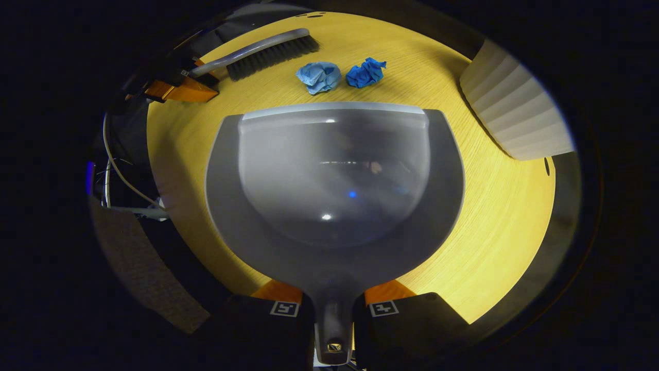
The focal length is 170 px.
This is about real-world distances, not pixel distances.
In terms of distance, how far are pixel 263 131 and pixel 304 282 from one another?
13.4 centimetres

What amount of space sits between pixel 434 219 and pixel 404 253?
0.035 m

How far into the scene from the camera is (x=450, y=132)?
0.102m

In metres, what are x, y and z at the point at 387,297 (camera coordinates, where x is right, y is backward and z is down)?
(0.032, -0.070, 0.069)

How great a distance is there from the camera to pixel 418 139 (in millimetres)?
120

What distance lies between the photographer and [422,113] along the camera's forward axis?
4.46 inches

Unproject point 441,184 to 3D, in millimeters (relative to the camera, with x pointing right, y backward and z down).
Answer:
(86, -107, -4)

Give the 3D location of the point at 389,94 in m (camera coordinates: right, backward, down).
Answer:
(0.056, -0.124, -0.102)

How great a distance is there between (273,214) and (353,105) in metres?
0.117

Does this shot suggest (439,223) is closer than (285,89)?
Yes

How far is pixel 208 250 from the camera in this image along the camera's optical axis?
5.00 inches

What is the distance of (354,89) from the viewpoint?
126 mm

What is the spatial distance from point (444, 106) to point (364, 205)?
144 millimetres

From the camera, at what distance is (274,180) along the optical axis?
0.125 meters

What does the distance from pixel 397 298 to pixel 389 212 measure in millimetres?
72

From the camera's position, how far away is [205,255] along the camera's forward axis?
0.416ft

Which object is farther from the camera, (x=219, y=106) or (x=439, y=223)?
(x=219, y=106)

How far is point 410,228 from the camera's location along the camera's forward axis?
0.111m

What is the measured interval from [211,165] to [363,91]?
149mm

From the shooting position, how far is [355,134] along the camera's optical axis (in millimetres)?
121
